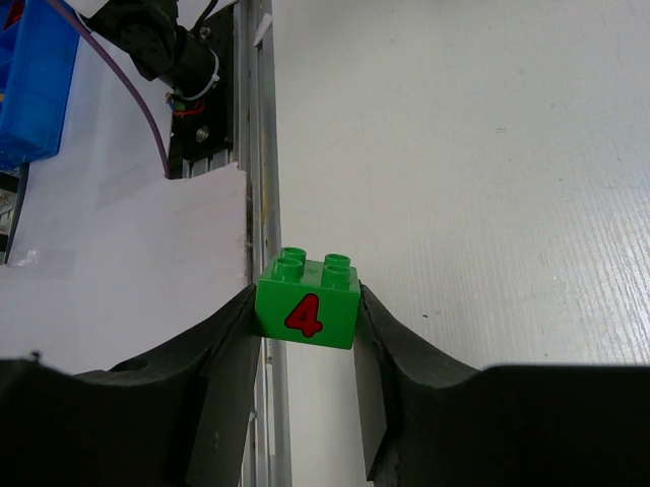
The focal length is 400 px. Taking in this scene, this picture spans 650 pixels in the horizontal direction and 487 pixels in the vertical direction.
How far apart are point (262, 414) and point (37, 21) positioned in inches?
28.87

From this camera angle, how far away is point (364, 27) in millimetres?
389

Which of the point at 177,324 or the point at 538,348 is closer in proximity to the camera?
the point at 538,348

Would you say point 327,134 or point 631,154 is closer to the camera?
point 631,154

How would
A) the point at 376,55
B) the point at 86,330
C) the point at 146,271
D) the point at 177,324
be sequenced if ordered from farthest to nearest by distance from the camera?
the point at 86,330 > the point at 146,271 > the point at 177,324 > the point at 376,55

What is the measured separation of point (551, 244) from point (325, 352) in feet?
0.608

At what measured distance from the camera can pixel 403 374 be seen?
0.069 metres

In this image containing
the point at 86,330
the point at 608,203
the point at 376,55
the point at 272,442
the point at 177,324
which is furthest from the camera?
the point at 86,330

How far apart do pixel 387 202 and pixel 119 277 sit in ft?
1.146

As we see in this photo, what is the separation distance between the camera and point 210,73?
45.3cm

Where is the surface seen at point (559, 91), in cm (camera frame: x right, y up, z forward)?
(16.8, 11.3, 28.3)

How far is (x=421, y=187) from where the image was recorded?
318mm

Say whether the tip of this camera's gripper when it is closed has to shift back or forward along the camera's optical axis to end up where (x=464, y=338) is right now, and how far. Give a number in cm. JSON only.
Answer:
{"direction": "forward", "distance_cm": 12.6}

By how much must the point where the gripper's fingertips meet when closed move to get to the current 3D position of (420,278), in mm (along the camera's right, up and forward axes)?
(79, -5, 151)

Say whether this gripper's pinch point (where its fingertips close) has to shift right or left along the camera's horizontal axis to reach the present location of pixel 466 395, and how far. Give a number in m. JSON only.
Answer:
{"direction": "right", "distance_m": 0.020}

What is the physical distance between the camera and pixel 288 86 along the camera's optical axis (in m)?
0.422

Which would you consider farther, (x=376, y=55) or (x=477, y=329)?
(x=376, y=55)

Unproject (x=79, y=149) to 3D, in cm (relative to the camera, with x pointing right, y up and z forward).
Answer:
(-38.8, 15.8, 62.2)

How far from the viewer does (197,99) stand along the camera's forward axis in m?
0.465

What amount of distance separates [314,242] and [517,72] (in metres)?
0.211

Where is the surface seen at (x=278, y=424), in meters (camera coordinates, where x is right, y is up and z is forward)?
(-0.039, -0.146, 0.331)

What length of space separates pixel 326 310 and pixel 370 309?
1.4 cm

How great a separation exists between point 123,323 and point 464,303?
382mm

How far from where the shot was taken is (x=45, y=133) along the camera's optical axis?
2.109 feet

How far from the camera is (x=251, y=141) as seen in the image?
0.435 meters

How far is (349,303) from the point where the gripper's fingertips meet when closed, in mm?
31

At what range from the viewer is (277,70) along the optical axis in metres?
0.437
